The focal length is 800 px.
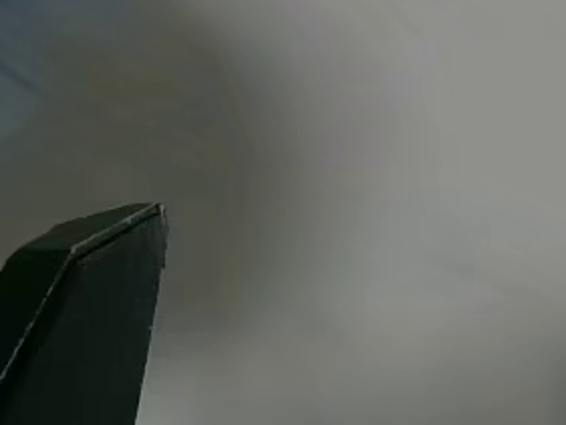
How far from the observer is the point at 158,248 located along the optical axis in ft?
0.34

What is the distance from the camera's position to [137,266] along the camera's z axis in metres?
0.10

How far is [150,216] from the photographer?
0.10m

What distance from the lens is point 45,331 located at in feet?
0.23

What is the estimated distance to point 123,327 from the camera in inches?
3.53

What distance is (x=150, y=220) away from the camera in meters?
0.10

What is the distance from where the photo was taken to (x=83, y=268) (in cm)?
7.8

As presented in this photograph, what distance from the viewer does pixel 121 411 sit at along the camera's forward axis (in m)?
0.09

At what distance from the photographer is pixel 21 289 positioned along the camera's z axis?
0.244 feet
